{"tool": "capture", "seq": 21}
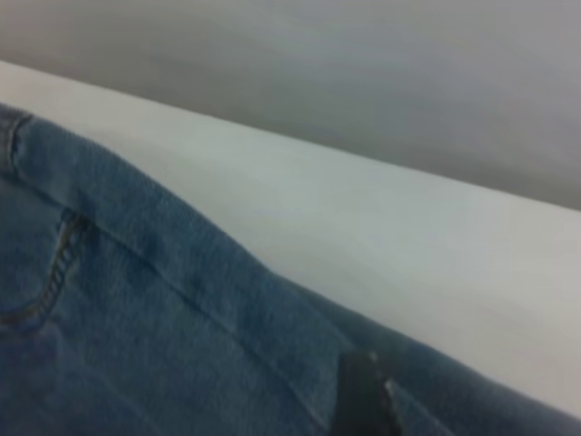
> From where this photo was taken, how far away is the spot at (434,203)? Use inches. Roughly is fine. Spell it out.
eleven inches
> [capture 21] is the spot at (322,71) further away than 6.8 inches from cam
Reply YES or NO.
YES
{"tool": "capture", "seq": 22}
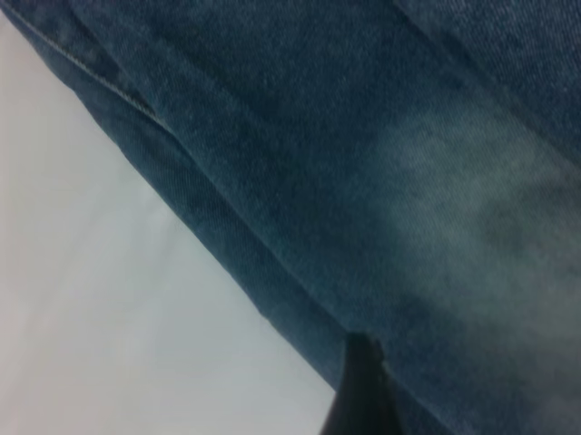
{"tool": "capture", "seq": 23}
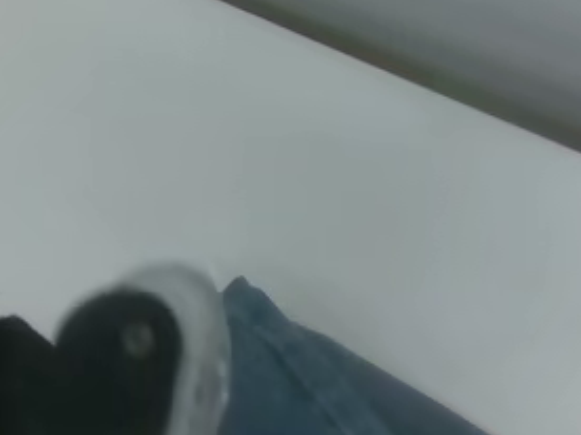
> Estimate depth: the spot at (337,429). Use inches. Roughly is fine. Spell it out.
nineteen inches
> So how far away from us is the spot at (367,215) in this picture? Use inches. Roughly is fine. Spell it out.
twenty-one inches
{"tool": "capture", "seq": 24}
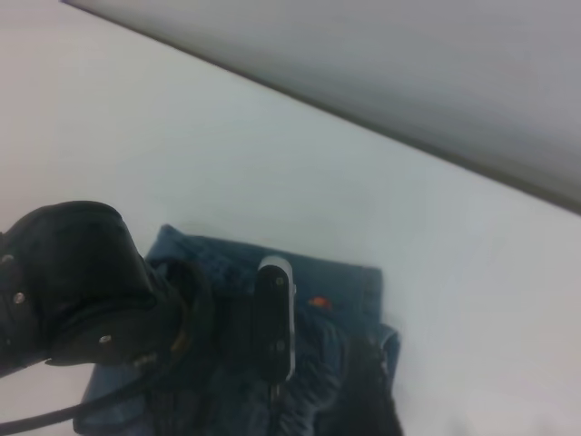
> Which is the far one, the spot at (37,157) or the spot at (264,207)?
the spot at (37,157)
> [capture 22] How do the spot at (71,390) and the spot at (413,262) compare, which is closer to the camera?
the spot at (413,262)
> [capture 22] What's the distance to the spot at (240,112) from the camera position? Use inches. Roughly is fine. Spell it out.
eight inches
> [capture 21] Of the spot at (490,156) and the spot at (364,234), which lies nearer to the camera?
the spot at (364,234)
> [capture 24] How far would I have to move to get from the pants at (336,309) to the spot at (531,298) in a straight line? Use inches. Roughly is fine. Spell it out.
six inches
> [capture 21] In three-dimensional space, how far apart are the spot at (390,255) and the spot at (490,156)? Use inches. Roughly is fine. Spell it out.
six inches
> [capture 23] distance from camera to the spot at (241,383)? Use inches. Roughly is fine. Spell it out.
twenty inches
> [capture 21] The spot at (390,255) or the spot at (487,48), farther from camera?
the spot at (487,48)
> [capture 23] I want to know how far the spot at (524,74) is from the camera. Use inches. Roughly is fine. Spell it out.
twenty-four inches
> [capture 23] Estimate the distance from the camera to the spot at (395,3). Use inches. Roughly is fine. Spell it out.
twenty-five inches
